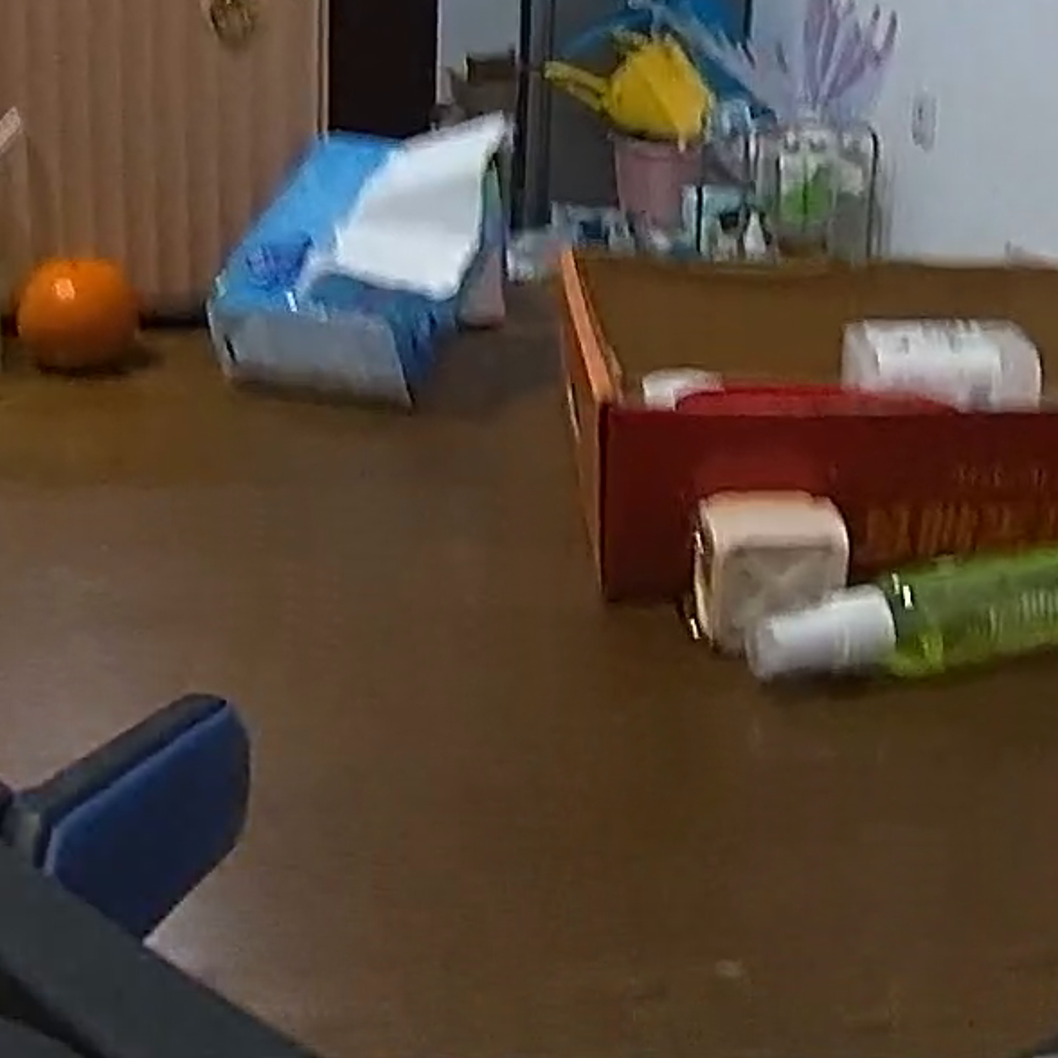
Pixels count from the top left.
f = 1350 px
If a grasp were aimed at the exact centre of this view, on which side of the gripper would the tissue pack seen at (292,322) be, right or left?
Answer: left
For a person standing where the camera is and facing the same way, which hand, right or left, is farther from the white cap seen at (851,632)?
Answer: left
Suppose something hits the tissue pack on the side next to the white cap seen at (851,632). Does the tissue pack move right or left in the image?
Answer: left
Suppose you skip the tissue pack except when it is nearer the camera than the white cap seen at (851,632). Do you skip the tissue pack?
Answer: yes
